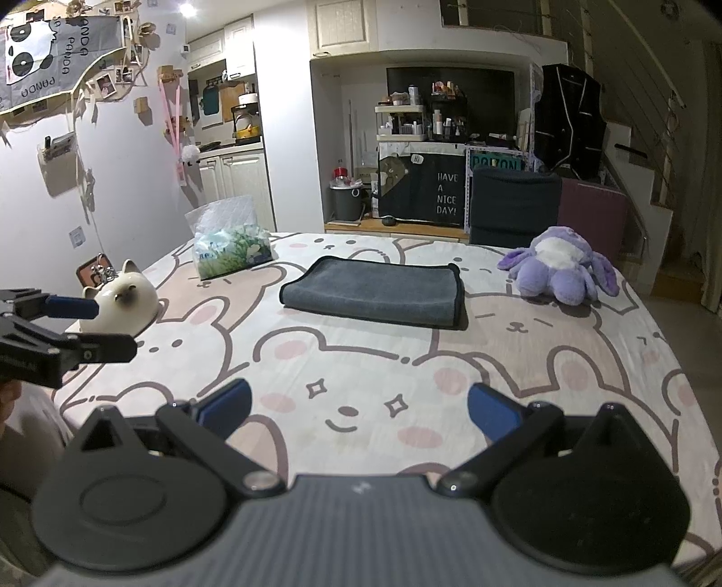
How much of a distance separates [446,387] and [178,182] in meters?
1.291

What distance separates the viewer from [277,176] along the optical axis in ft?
7.706

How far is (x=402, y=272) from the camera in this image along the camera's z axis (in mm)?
642

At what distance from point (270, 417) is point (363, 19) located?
2272mm

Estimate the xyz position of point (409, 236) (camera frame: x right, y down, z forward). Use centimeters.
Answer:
(34.0, -48.1, 224.8)

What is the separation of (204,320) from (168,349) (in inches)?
3.60

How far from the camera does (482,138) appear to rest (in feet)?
6.944

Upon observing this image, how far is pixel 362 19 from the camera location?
5.046 ft

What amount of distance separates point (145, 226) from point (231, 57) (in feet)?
6.041

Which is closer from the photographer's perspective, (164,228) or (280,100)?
(164,228)

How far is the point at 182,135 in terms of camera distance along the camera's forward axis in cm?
109.5

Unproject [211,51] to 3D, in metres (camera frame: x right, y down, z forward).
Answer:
(-1.212, -2.091, 1.944)

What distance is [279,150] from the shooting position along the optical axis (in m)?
2.227

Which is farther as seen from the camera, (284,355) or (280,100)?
(280,100)

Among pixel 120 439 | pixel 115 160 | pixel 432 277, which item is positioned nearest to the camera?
pixel 120 439

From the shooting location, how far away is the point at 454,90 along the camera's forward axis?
1.778m

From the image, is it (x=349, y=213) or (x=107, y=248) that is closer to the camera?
(x=107, y=248)

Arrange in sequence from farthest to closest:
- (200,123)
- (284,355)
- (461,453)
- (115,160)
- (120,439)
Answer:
1. (200,123)
2. (115,160)
3. (284,355)
4. (461,453)
5. (120,439)

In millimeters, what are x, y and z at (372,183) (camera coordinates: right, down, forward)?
(94, -946, 2442)

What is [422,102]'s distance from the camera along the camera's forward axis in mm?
1933

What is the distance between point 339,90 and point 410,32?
2.869 ft

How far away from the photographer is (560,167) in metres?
1.669

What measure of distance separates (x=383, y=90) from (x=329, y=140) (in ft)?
1.939
